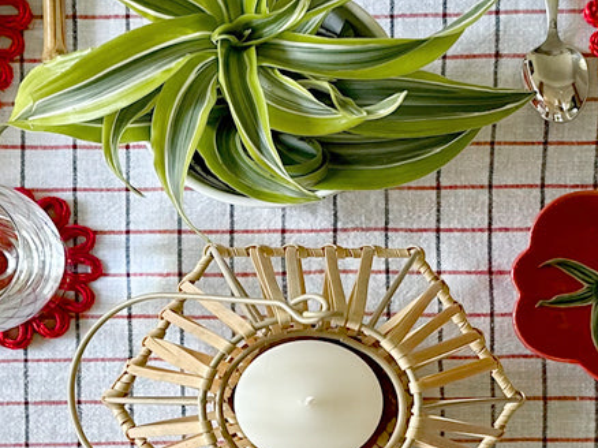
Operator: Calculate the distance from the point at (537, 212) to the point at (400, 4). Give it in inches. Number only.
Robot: 5.4
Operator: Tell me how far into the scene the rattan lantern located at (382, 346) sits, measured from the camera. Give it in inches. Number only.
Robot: 35.1
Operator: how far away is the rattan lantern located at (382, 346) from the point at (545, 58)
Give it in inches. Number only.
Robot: 7.7
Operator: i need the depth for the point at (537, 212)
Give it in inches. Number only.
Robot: 38.9
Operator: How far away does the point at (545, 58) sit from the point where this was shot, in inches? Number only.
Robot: 38.0
